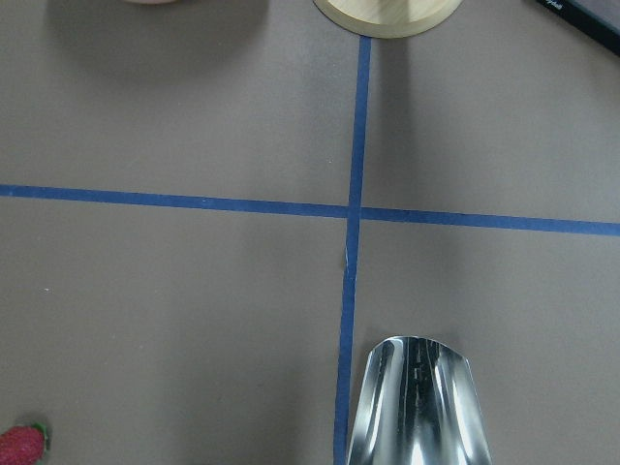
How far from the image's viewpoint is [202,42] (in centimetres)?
39.2

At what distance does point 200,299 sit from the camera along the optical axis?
1.157 ft

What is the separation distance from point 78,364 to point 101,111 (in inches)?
8.24

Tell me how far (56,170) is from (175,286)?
144 millimetres

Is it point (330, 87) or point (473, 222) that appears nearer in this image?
point (473, 222)

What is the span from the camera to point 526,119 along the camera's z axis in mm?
369

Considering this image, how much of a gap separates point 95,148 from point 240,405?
0.795 ft

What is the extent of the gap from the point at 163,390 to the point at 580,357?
31.6 centimetres

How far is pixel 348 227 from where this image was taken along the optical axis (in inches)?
14.13

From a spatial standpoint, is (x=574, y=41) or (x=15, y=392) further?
(x=574, y=41)

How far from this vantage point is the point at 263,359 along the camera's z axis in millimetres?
343

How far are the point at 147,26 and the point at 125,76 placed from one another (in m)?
0.050

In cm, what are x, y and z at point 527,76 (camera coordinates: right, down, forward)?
(18.2, -13.0, 37.6)

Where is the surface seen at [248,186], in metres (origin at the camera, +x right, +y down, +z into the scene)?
(-0.051, -0.037, 0.368)

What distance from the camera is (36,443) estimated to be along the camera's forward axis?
12.74 inches

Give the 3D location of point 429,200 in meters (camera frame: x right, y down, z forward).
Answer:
(0.095, -0.025, 0.360)

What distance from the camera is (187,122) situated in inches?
14.93

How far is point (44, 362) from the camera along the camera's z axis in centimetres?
34.8

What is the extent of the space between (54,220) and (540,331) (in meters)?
0.395

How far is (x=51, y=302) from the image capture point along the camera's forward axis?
0.356 meters

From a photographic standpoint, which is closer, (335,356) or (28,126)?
(335,356)
